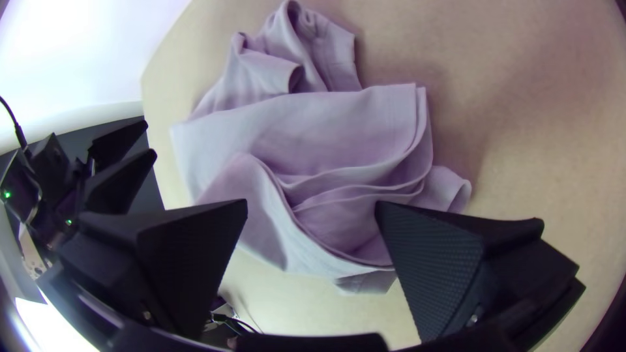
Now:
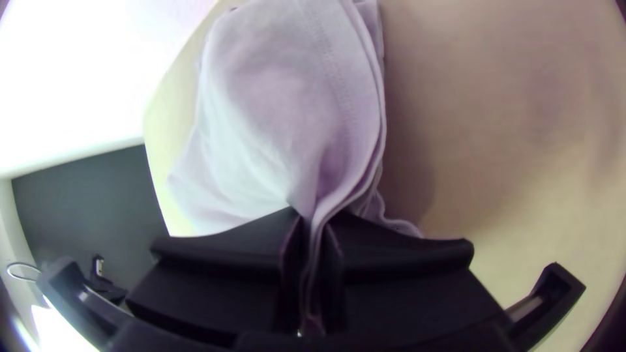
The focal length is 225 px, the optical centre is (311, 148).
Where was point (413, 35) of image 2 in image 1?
out of view
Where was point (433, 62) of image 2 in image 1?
out of view
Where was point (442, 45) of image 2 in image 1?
out of view
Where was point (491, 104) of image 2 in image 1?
out of view
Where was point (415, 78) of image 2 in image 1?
out of view
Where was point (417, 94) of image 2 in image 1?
out of view
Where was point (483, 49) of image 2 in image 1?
out of view
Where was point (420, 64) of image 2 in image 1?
out of view
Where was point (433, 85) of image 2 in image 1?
out of view
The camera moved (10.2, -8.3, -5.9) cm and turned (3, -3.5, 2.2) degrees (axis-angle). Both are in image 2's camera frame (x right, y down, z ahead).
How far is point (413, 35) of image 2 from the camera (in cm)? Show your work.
Match in image 1: out of view, so can't triangulate
Estimated depth ≈ 8.4 cm
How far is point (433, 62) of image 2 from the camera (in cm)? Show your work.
Match in image 1: out of view, so can't triangulate
Estimated depth ≈ 8.1 cm
